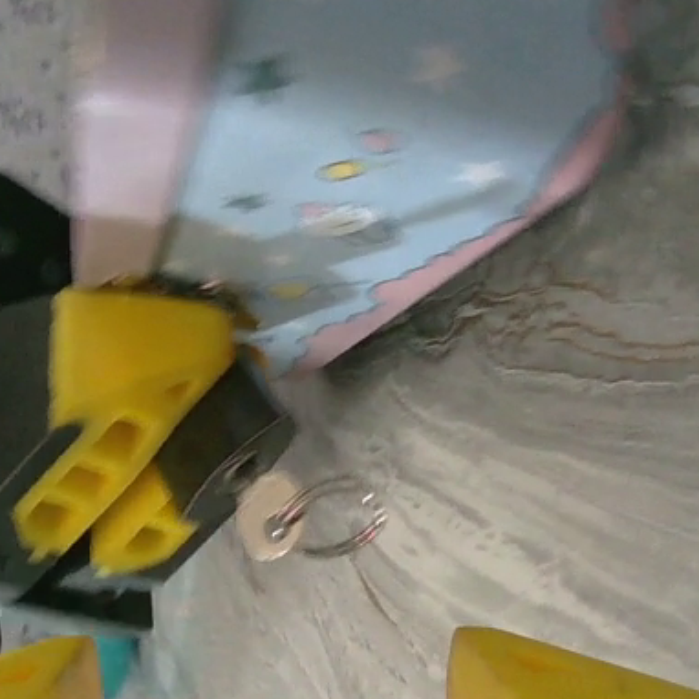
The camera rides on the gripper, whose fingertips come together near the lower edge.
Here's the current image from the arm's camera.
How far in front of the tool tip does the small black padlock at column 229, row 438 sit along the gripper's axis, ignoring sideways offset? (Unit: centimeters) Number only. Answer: 5.5
